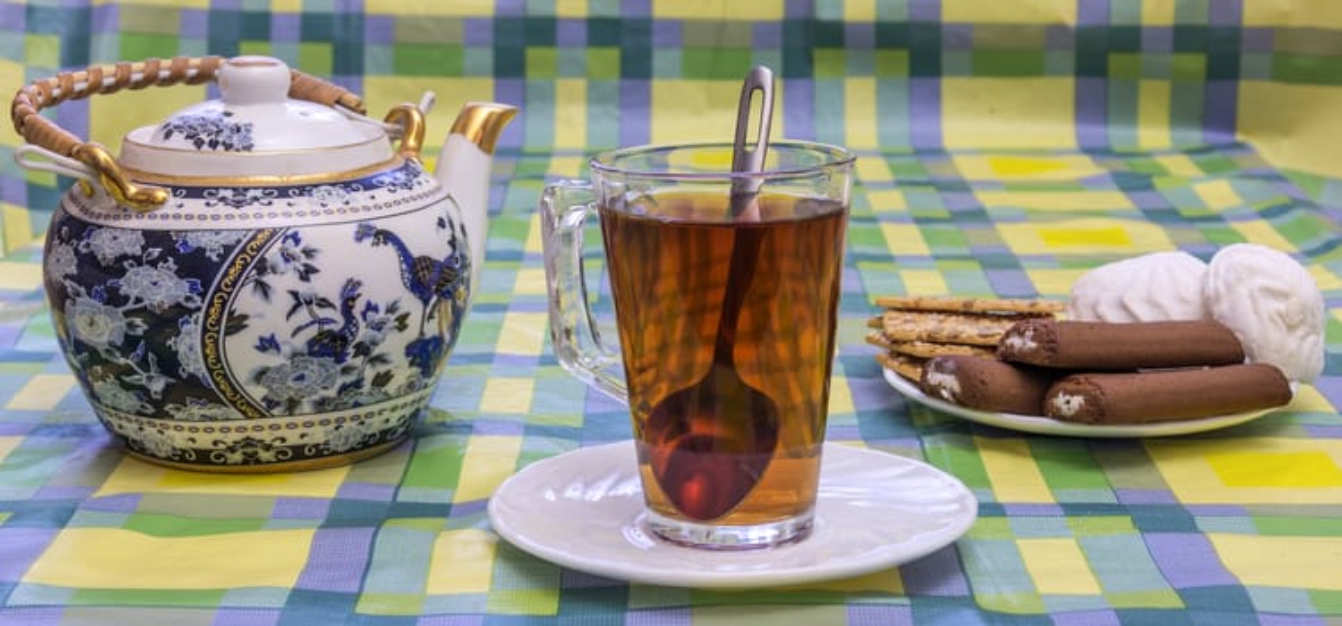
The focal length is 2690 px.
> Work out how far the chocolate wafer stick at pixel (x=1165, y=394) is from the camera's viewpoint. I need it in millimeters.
961
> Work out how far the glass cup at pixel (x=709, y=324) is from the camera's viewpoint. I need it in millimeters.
814
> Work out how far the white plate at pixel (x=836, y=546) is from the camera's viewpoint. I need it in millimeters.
826
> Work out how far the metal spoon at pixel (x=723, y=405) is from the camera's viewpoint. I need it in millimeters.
822
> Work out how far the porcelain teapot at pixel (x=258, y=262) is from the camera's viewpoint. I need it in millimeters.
910
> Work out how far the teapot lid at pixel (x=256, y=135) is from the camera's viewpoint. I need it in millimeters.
930
